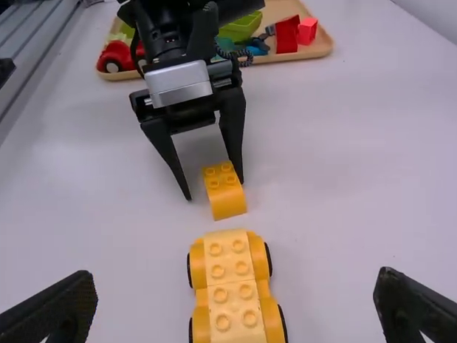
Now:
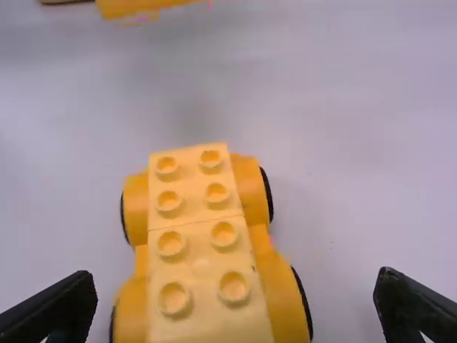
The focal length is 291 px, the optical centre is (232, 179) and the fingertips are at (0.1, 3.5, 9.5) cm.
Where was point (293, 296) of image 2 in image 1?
[277, 322]
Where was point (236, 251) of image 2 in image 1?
[251, 299]
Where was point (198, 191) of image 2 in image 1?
[232, 265]
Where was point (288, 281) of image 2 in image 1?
[275, 314]
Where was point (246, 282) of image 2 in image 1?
[255, 315]
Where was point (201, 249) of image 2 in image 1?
[234, 298]
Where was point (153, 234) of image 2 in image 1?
[210, 288]
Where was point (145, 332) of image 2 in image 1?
[209, 337]
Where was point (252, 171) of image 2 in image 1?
[260, 247]
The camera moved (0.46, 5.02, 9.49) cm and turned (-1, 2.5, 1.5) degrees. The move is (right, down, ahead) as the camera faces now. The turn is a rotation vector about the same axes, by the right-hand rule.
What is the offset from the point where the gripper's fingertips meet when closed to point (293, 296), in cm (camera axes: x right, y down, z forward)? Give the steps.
In image 1: (277, 322)
Lens distortion: small
Corrected for the turn = (277, 322) rotated by (1, -2.5, -1.5) degrees = (267, 314)
Parallax in x = 267 − 293 = -26 px
Pixels from centre = 267 − 232 = 35 px
Depth = (focal length × move right − pixels from centre × move ahead) ÷ parallax = (291 × 0.46 − 35 × 9.49) ÷ (-26) = (133.86 − 332.15) ÷ (-26) = -198.29 ÷ (-26) = 7.6 cm
Right of the camera = (x − centre x) × depth ÷ focal length = (293 − 232) × 7.6 ÷ 291 = 1.6 cm
Down from the camera = (y − centre y) × depth ÷ focal length = (296 − 179) × 7.6 ÷ 291 = 3.1 cm
From the fingertips = (right, down, depth) − fingertips = (1.6, 3.1, 7.6) − (0.1, 3.5, 9.5) = (1.5, -0.4, -1.9) cm
Between the fingers? maybe
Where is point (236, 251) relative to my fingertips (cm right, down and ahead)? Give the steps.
In image 1: (251, 299)
Lens distortion: small
Corrected for the turn = (251, 299) rotated by (1, -2.5, -1.5) degrees = (241, 292)
Parallax in y = 292 − 251 = 41 px
Pixels from centre = 292 − 179 = 113 px
Depth = (focal length × move down − pixels from centre × move ahead) ÷ parallax = (291 × 5.02 − 113 × 9.49) ÷ 41 = (1460.82 − 1072.37) ÷ 41 = 388.45 ÷ 41 = 9.5 cm
Right of the camera = (x − centre x) × depth ÷ focal length = (236 − 232) × 9.5 ÷ 291 = 0.1 cm
Down from the camera = (y − centre y) × depth ÷ focal length = (251 − 179) × 9.5 ÷ 291 = 2.4 cm
From the fingertips = (right, down, depth) − fingertips = (0.1, 2.4, 9.5) − (0.1, 3.5, 9.5) = (0.0, -1.1, 0.0) cm
Between the fingers? maybe
